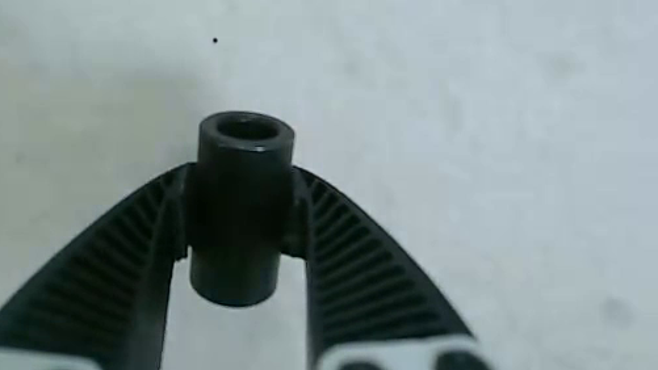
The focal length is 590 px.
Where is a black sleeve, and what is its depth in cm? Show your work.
Pixel: (242, 238)
Opposite edges: (233, 305), (257, 113)
Span in pixels = √((257 − 233)² + (305 − 113)²) = 193 px
Actual span ≈ 4.1 cm
Distance = focal length × actual span ÷ span in pixels = 590 × 4.1 ÷ 193 = 12.5 cm
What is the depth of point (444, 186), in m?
0.148
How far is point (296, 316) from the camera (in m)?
0.158
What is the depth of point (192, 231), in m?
0.125
